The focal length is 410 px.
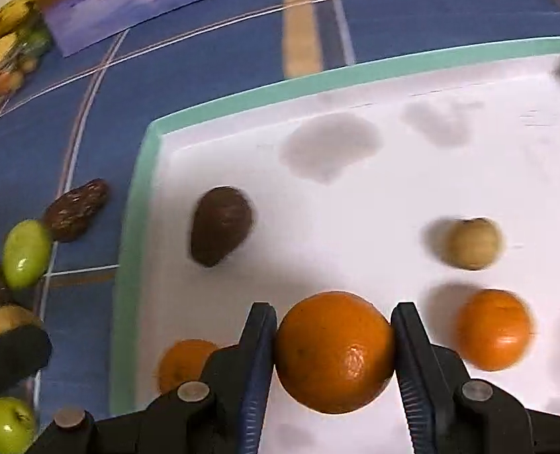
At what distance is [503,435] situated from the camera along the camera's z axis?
58 millimetres

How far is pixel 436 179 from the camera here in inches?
8.34

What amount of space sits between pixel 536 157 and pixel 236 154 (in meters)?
0.184

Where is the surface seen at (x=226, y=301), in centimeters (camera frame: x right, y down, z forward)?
(-2.9, 4.0, 21.8)

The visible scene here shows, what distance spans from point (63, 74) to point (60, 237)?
25.5 cm

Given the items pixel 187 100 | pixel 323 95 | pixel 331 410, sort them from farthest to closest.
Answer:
pixel 187 100, pixel 323 95, pixel 331 410

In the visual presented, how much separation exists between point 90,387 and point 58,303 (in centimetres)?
7.0

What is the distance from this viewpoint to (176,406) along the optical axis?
0.244 ft

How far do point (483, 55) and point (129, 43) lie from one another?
1.140 ft

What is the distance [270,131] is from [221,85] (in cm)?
6.9

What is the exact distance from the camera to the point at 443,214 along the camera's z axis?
0.202 metres

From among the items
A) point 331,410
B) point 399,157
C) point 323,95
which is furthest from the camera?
point 323,95

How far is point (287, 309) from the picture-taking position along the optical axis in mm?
206

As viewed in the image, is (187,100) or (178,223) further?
(187,100)

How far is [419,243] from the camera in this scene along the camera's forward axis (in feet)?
0.652

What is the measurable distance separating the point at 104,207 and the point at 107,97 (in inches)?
5.00

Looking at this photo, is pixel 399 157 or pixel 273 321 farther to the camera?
pixel 399 157

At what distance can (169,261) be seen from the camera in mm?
241

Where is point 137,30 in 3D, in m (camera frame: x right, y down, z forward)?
(-0.164, -0.214, 0.401)

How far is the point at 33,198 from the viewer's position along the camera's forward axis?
0.319 metres

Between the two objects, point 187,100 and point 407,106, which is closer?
point 407,106

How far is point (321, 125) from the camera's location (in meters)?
0.252

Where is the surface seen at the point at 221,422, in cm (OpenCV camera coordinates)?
(-1.2, 3.8, 7.3)
